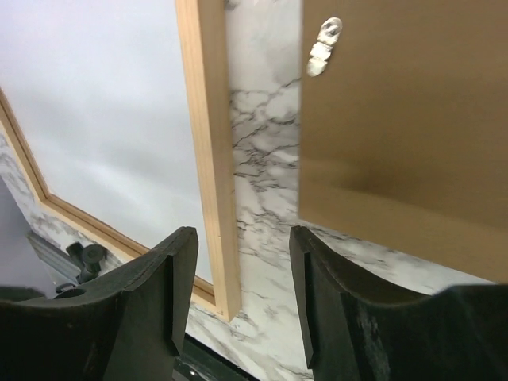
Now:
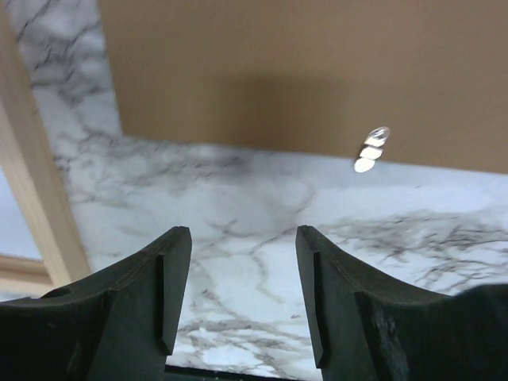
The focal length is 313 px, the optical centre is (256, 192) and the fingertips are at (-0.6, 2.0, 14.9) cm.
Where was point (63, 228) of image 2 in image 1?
[231, 268]
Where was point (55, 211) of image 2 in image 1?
[229, 257]
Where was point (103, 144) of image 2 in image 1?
[273, 221]
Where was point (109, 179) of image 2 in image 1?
[271, 245]
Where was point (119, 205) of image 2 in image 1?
[274, 264]
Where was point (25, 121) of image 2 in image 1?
[225, 195]
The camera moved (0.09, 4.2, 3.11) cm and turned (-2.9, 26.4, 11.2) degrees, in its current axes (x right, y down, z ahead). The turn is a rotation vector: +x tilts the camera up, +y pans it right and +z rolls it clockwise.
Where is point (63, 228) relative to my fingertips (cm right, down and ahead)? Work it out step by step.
Same point in image 1: (231, 268)
Lens distortion: small
Without the rotation = (231, 268) rotated by (2.9, -26.4, -11.2) degrees = (88, 280)
Parallax in y = 280 − 228 = 52 px
Pixels from centre = 280 − 192 = 88 px
Depth = (focal length × move down − pixels from centre × move ahead) / parallax = (313 × 4.2 − 88 × 3.11) / 52 = (1314.6 − 273.68) / 52 = 1040.92 / 52 = 20.0 cm
Right of the camera ≈ -12.5 cm
Down from the camera ≈ 2.3 cm
Offset = (right, down, depth) − fingertips = (-12.5, 2.3, 20.0) − (-0.6, 2.0, 14.9) = (-11.9, 0.3, 5.1) cm
If I closed now, would that point be between the fingertips? no
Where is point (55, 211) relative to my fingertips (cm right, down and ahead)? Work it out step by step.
Same point in image 1: (229, 257)
Lens distortion: small
Without the rotation = (229, 257) rotated by (2.9, -26.4, -11.2) degrees = (83, 269)
Parallax in y = 269 − 211 = 58 px
Pixels from centre = 269 − 192 = 77 px
Depth = (focal length × move down − pixels from centre × move ahead) / parallax = (313 × 4.2 − 77 × 3.11) / 58 = (1314.6 − 239.47) / 58 = 1075.13 / 58 = 18.5 cm
Right of the camera ≈ -12.1 cm
Down from the camera ≈ 1.2 cm
Offset = (right, down, depth) − fingertips = (-12.1, 1.2, 18.5) − (-0.6, 2.0, 14.9) = (-11.5, -0.8, 3.6) cm
If I closed now, would that point be between the fingertips? no
